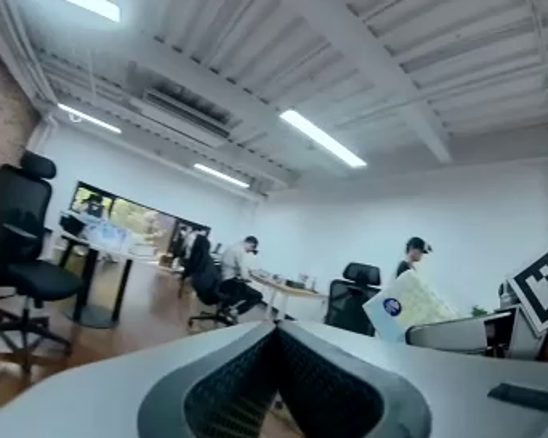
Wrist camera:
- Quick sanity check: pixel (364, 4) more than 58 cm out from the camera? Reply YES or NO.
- YES
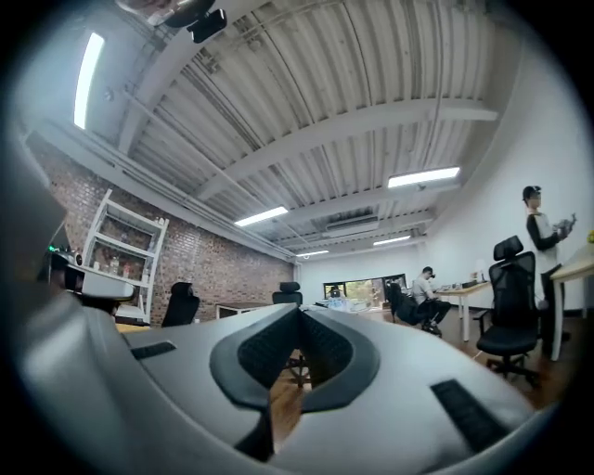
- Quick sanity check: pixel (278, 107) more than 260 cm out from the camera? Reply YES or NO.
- NO
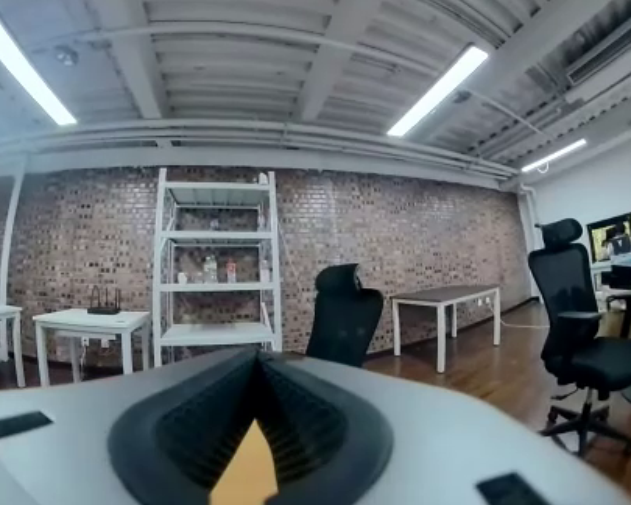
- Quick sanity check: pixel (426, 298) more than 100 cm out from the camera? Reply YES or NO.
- YES
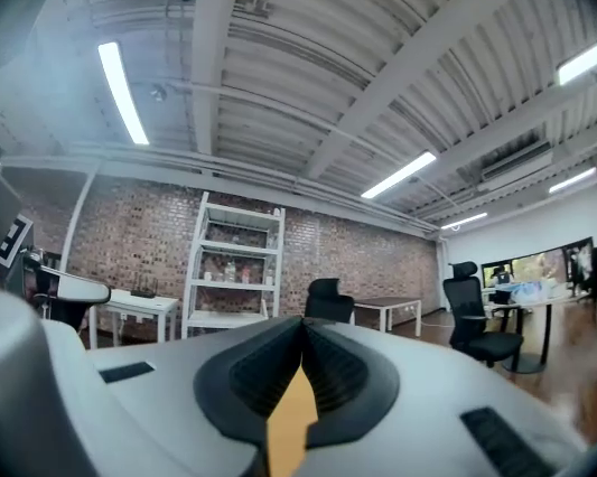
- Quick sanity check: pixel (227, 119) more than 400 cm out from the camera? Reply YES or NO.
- NO
